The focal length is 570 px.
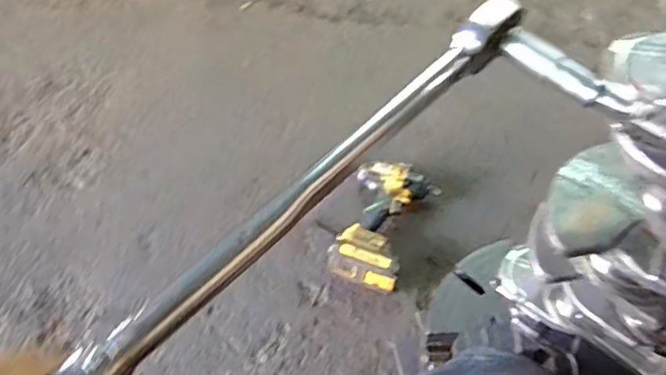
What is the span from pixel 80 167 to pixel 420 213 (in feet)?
2.23

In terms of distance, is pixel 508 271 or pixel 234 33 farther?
pixel 234 33

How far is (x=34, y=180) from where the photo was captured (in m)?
1.12

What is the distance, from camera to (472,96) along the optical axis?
123.9 cm

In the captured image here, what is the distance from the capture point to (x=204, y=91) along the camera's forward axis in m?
1.21

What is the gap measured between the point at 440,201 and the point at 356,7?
1.986 feet

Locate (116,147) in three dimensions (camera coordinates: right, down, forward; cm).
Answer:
(-44.6, -8.3, 117.2)

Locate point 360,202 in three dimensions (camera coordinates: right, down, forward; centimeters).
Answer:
(5.4, 3.0, 110.2)

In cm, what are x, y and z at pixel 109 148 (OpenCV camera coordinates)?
(-45.9, -8.0, 116.8)

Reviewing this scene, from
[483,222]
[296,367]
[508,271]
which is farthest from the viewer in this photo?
[483,222]

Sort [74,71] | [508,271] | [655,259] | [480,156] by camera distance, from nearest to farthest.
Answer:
[655,259]
[508,271]
[480,156]
[74,71]

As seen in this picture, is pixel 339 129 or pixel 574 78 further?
pixel 339 129

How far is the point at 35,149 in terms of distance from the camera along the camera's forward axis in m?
1.17

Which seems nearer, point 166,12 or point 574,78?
point 574,78

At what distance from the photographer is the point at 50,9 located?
1416mm

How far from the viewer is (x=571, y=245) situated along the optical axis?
1.460 ft

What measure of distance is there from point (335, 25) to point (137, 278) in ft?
2.41

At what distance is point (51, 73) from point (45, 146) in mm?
204

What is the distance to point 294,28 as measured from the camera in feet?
4.38

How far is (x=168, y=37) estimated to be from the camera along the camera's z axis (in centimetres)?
132.9

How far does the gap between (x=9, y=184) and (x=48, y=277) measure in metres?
0.23

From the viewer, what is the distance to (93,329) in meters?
0.95

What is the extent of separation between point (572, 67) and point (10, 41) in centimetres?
136.2
